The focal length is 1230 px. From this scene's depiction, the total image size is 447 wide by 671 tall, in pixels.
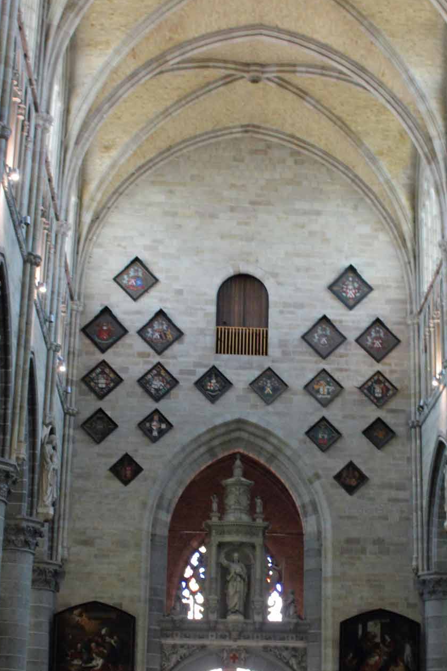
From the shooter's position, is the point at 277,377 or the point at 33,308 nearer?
the point at 33,308

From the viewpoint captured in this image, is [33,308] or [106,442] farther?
[106,442]

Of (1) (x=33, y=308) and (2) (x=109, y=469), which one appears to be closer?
(1) (x=33, y=308)

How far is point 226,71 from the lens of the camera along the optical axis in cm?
3444

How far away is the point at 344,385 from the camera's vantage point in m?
34.1

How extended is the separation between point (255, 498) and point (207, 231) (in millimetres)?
8066

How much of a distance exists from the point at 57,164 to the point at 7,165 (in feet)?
27.8

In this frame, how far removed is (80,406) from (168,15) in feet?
34.0

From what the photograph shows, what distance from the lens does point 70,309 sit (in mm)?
33500

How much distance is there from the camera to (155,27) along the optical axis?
31.5 m

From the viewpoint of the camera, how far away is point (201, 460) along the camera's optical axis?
33.6 metres

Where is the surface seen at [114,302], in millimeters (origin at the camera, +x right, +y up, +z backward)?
(-3024, 902, -34597)

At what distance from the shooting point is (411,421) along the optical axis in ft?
109

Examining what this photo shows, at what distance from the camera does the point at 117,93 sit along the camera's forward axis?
105 feet

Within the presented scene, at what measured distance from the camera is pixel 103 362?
111 ft

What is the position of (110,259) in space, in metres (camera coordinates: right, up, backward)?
(-3.20, 2.14, -35.14)

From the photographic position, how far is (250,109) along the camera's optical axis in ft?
118

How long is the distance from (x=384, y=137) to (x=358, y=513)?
34.8 ft

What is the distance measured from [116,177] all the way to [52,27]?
9583 millimetres

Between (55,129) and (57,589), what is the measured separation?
1148 cm

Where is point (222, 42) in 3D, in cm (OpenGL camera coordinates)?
(0, 766, -3301)
